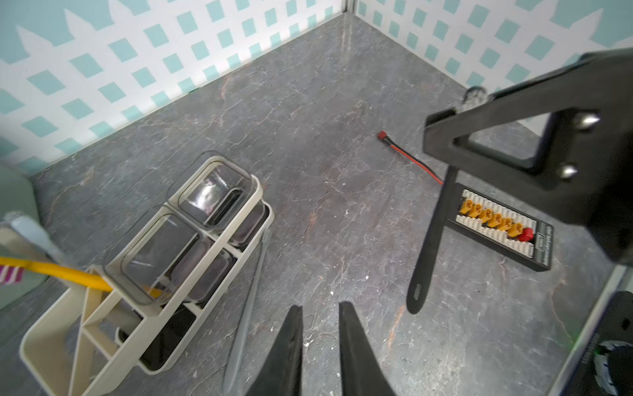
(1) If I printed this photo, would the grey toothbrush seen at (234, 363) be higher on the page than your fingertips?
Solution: No.
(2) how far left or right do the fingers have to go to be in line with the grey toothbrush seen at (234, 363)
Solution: Looks like 10.2 cm to the left.
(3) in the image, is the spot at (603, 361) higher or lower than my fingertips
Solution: The spot at (603, 361) is lower in the image.
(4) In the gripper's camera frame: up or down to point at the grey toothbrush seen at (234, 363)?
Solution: Nudge it down.
